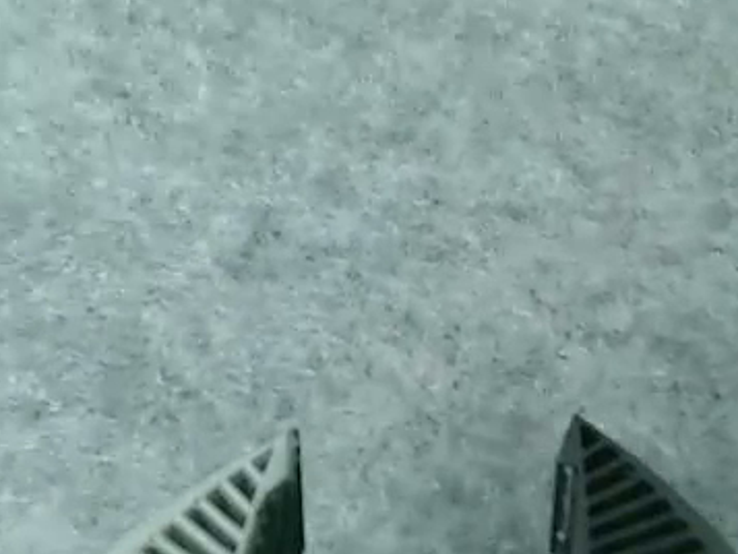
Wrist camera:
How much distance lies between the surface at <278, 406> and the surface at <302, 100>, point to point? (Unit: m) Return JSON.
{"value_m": 0.068}

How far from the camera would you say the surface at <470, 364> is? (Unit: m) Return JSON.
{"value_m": 0.194}

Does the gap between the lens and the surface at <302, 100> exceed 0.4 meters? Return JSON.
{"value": false}

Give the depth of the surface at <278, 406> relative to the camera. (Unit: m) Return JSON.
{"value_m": 0.190}

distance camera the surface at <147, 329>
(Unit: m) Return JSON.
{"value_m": 0.192}

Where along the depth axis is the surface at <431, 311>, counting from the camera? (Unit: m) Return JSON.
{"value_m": 0.196}

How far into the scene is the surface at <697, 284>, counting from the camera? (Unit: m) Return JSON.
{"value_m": 0.202}

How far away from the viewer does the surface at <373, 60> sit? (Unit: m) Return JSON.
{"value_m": 0.212}

